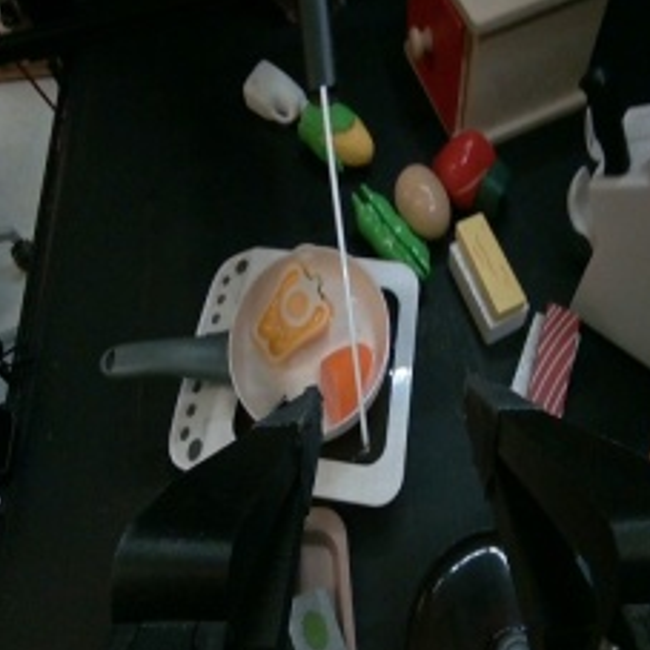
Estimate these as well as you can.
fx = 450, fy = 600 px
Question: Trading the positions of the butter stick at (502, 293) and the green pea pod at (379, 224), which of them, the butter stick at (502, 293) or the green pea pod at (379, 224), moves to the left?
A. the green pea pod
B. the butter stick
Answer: B

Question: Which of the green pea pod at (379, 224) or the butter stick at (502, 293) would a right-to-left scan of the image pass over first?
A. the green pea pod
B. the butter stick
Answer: B

